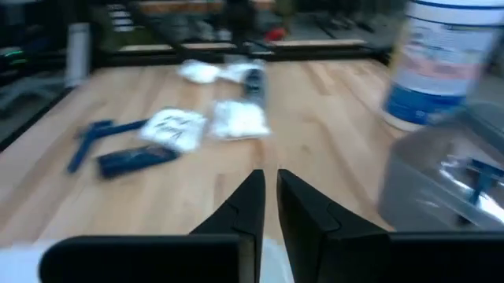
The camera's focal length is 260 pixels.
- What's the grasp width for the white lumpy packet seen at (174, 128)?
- Close to 0.082 m.
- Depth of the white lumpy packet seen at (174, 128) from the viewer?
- Roughly 0.376 m from the viewpoint.
